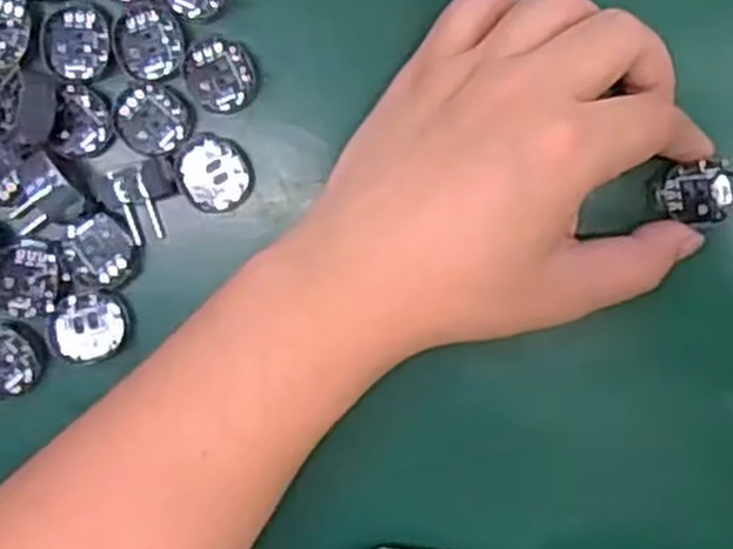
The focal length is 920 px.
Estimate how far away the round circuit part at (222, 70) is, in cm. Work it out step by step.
Edges: (221, 36), (221, 114)
Physical size ~ 2.9 cm
Size in the image = 114 - 36 = 78 px
Depth = focal length * physical size / size in the image = 920 * 2.9 / 78 = 34.2 cm
